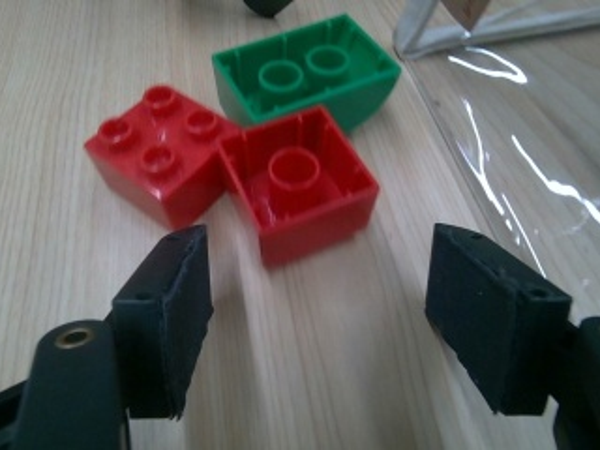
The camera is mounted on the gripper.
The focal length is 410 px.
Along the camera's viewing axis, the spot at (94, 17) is 0.169 m out.
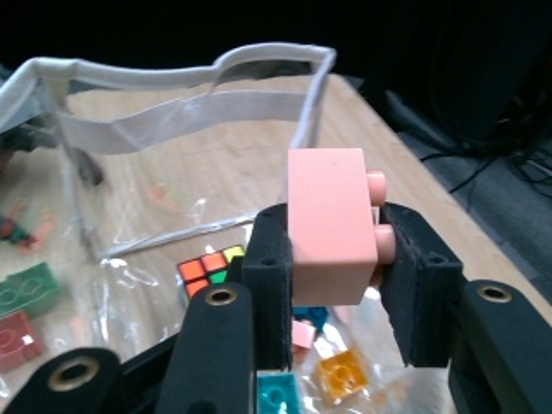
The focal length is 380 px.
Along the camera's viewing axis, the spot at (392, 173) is 0.496 m out.
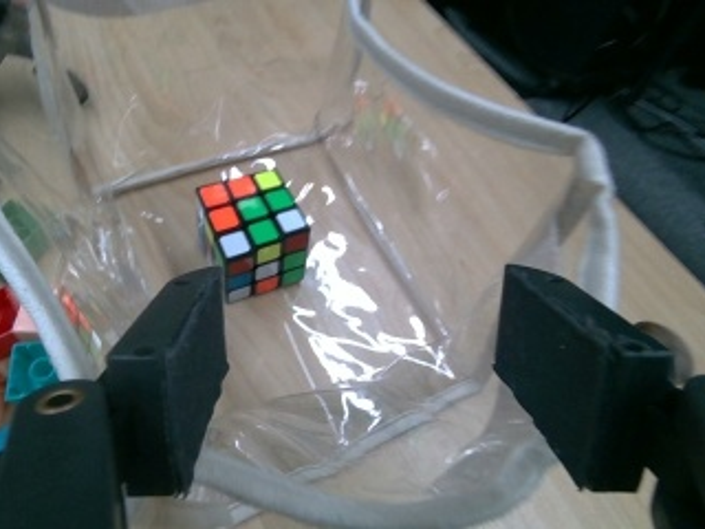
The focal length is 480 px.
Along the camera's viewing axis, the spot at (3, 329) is 0.255 m out.
